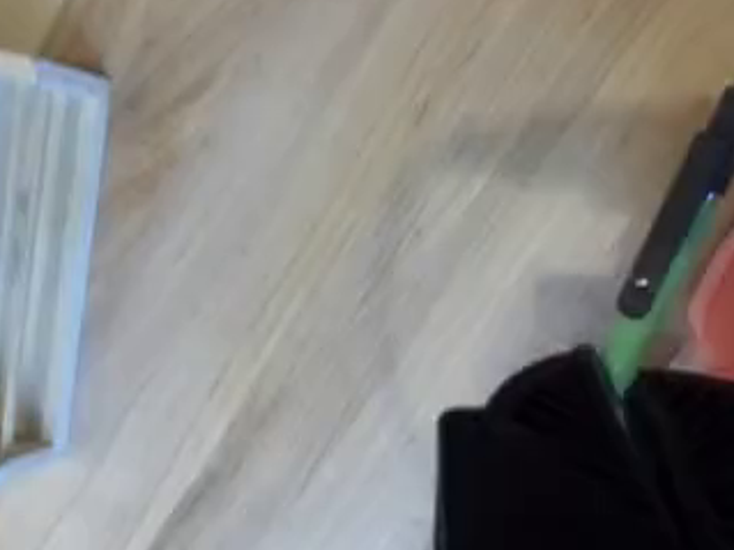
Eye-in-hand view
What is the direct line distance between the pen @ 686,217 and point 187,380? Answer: around 27.4cm
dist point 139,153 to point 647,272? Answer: around 28.1cm
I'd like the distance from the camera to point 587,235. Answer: around 33.9cm
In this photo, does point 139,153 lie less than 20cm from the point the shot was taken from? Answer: no
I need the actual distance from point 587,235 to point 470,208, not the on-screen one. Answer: around 5.0cm
